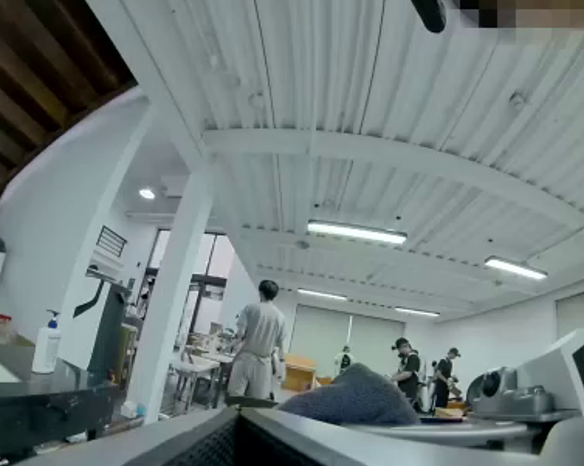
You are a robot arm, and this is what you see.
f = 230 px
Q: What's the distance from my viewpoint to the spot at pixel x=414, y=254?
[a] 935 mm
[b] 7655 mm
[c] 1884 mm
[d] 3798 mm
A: [d] 3798 mm
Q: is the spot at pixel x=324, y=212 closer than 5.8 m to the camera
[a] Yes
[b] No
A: [a] Yes
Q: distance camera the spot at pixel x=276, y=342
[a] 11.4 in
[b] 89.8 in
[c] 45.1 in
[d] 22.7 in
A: [b] 89.8 in
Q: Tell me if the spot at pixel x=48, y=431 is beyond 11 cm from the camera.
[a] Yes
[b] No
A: [a] Yes
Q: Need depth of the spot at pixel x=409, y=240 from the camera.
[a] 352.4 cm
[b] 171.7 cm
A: [a] 352.4 cm
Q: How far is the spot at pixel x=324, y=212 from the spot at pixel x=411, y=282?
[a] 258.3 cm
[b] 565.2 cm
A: [a] 258.3 cm
